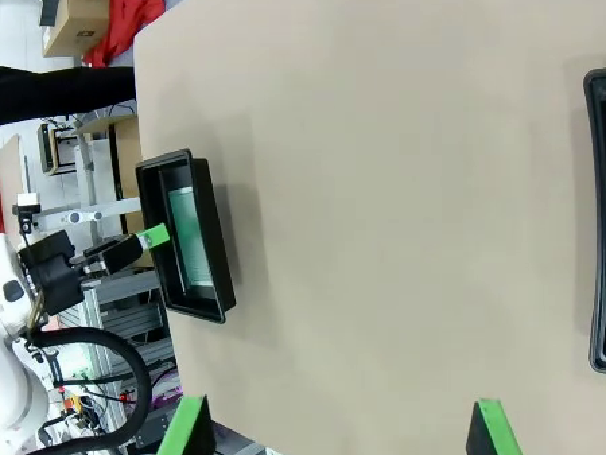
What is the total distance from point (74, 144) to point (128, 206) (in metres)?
1.505

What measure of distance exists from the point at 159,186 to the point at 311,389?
12.17 inches

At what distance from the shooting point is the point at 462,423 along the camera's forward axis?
37.5 centimetres

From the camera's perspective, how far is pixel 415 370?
1.328 feet

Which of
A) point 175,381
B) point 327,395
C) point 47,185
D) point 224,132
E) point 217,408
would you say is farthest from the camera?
point 47,185

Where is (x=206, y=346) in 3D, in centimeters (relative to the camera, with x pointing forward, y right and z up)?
(65.3, -13.7, -16.6)

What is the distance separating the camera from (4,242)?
45.6 centimetres

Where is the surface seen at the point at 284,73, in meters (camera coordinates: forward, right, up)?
(0.458, -0.019, 0.152)

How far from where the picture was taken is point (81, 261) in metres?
0.511

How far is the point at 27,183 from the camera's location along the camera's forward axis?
1.309 metres

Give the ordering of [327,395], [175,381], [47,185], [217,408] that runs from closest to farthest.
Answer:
[327,395], [217,408], [175,381], [47,185]

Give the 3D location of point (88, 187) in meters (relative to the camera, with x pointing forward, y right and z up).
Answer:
(2.027, -0.972, 0.195)

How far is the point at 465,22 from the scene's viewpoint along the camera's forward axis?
12.63 inches

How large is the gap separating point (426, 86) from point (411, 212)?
102 mm

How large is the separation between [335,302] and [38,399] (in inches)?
15.25

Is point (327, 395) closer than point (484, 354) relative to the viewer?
No

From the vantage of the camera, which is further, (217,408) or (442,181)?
(217,408)

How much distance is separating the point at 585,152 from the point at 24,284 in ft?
1.769

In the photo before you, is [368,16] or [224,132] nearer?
[368,16]

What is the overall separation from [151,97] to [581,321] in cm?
60.0

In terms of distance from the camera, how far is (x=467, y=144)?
0.338 metres

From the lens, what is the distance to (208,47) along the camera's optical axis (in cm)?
54.1

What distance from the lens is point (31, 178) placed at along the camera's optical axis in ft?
9.075
